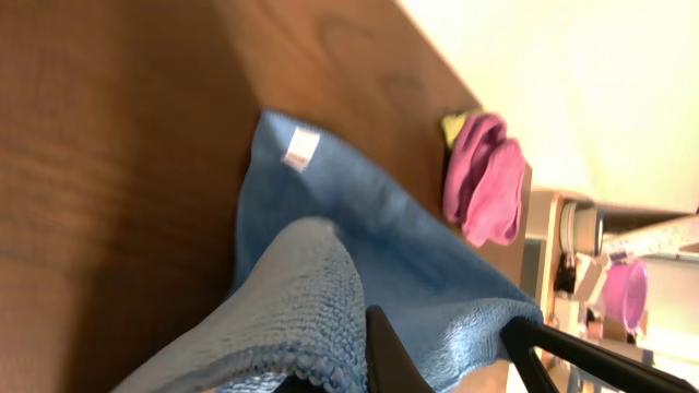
[INFO] the surface at 198,281 distance to camera: 255 millimetres
[INFO] range to the surface at 243,121: 275 millimetres
[INFO] the surface at 12,58 depth estimate: 174 millimetres
[INFO] true distance the surface at 571,226 to the surface at 624,144: 509 millimetres
[INFO] foreground pick, the surface at 624,144 vs the surface at 571,226: the surface at 624,144
[INFO] farther of the surface at 137,201 and the surface at 470,207: the surface at 470,207
[INFO] the surface at 137,201 ↔ the surface at 12,58 distance: 91 millimetres
